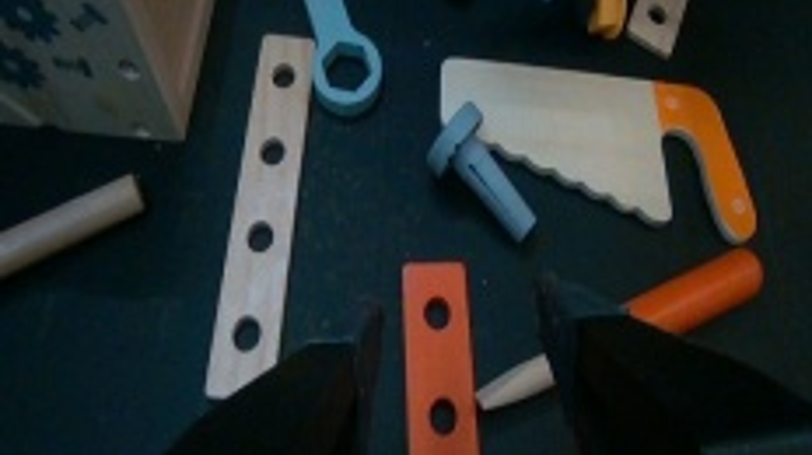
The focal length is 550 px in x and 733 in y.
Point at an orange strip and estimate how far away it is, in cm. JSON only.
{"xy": [442, 435], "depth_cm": 24.0}
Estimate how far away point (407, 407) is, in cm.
24.5
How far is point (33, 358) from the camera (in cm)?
23.6
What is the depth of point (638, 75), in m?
0.33
